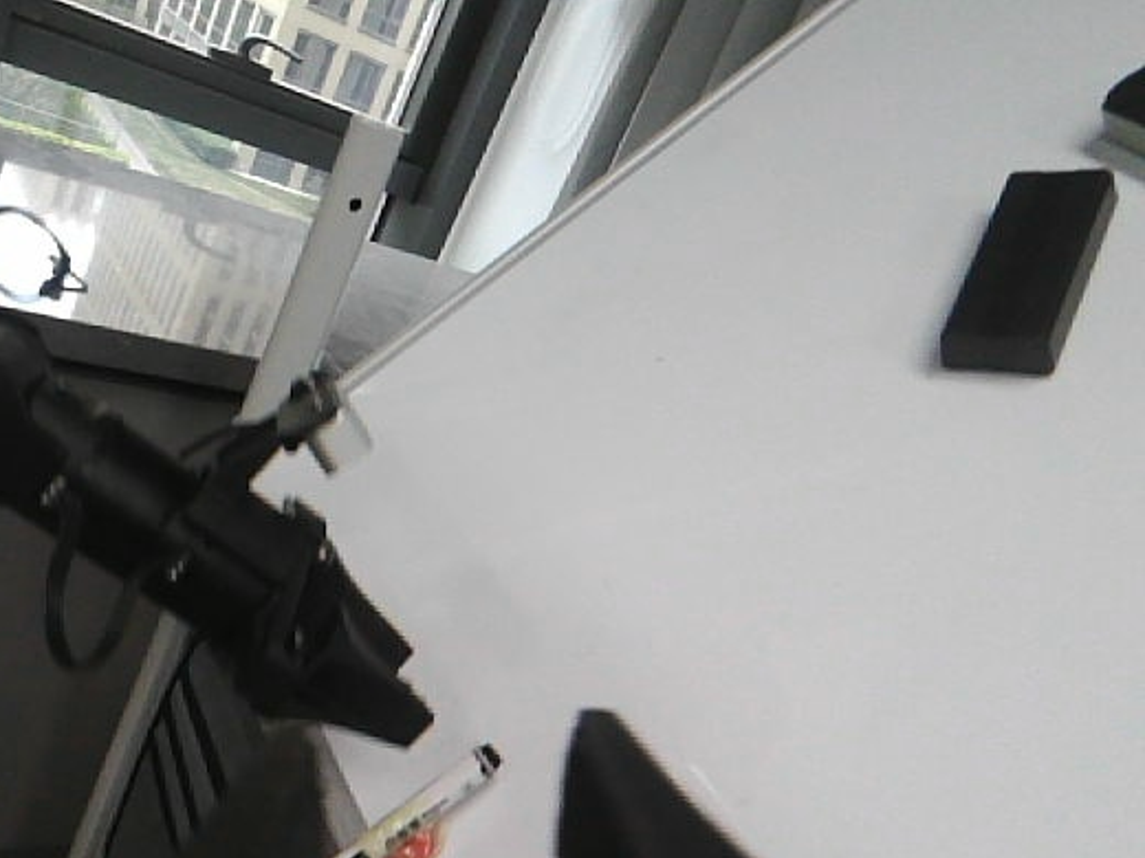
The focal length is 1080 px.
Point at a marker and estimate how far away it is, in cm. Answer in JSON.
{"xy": [421, 810], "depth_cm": 52.9}
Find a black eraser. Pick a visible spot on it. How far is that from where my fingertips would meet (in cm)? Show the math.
Where the fingertips would meet: pixel (455, 795), depth ≈ 11.7 cm
Black eraser: pixel (1029, 267), depth ≈ 52.1 cm
Forward = object depth - fingertip depth = 52.1 - 11.7 = 40.4 cm
Right of the fingertips ≈ 27.7 cm
Down from the fingertips ≈ -14.5 cm
Distance = √(forward² + right² + down²) = √(40.4² + 27.7² + (-14.5)²) = 51.1 cm
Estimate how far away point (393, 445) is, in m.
0.723
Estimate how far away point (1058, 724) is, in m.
0.421
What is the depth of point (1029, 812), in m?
0.410
